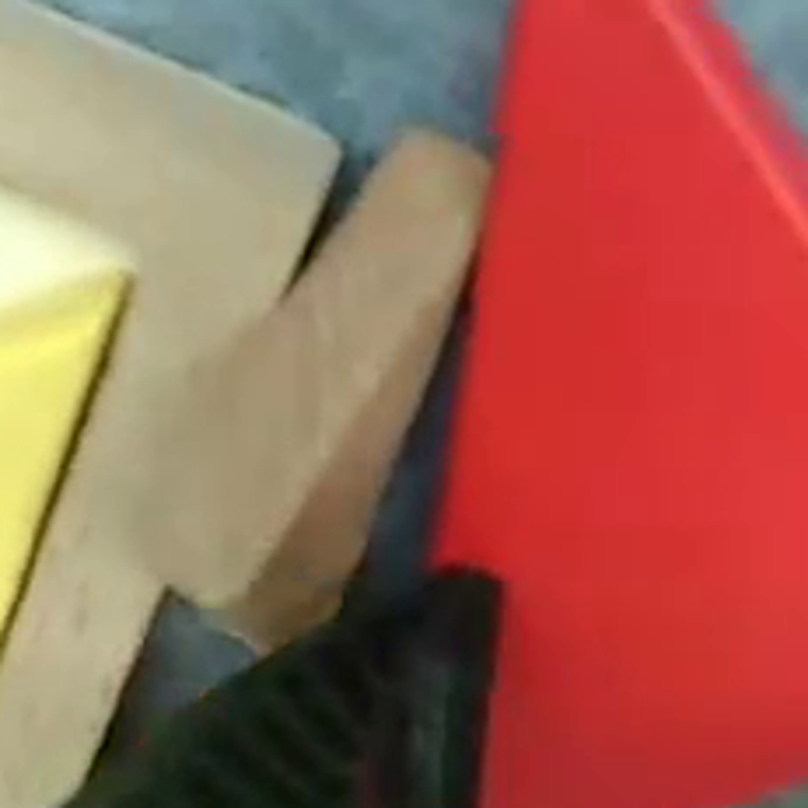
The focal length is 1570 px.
Q1. How wide do my fingers need to spread to hold the tan block?
A1. Approximately 1.3cm.

Q2. how long is the tan block
A2. 3.4cm end to end.

